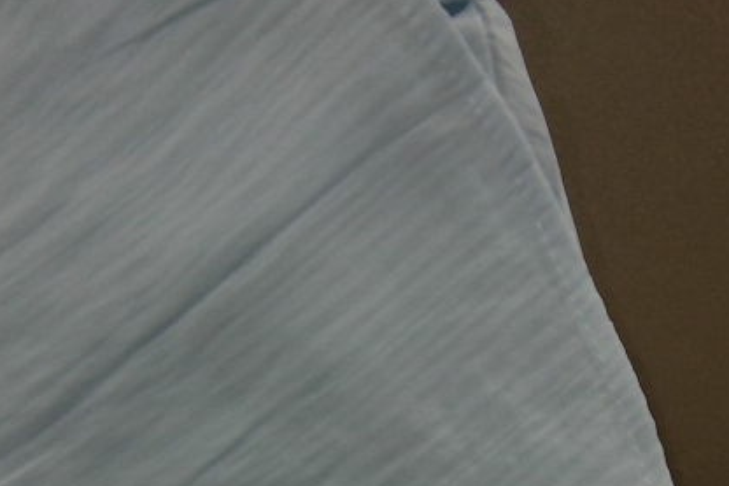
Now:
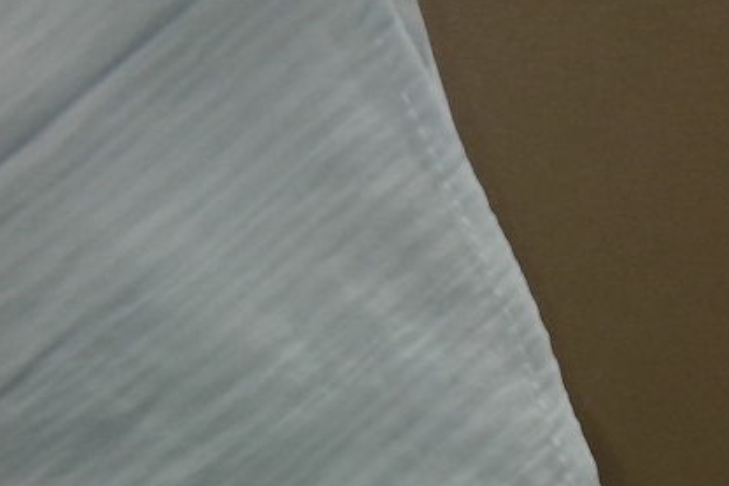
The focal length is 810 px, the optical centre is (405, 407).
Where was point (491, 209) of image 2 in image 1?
[608, 317]
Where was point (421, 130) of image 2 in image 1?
[551, 253]
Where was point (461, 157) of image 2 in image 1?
[585, 274]
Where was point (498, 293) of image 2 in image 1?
[613, 388]
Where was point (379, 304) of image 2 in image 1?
[513, 395]
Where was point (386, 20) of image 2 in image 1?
[525, 163]
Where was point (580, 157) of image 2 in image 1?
[685, 274]
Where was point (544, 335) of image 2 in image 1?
[650, 423]
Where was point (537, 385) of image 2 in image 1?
[643, 464]
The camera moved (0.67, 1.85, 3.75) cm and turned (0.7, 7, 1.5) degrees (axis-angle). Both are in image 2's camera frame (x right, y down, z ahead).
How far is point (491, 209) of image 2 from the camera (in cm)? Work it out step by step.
In image 1: (608, 317)
Lens distortion: small
With the camera's turn undone = (608, 317) rotated by (-0.7, -7, -1.5) degrees = (503, 325)
Disparity in y = 325 - 209 = 116 px
Pixels from centre = 325 - 407 = -82 px
Depth = (focal length × move down - pixels from centre × move ahead) / disparity = (810 × 1.85 - (-82) × 3.75) / 116 = (1498.5 - (-307.5)) / 116 = 1806 / 116 = 15.6 cm
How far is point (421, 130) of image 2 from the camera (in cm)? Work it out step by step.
In image 1: (551, 253)
Lens distortion: small
With the camera's turn undone = (551, 253) rotated by (-0.7, -7, -1.5) degrees = (446, 263)
Disparity in y = 263 - 130 = 133 px
Pixels from centre = 263 - 407 = -144 px
Depth = (focal length × move down - pixels from centre × move ahead) / disparity = (810 × 1.85 - (-144) × 3.75) / 133 = (1498.5 - (-540)) / 133 = 2038.5 / 133 = 15.3 cm
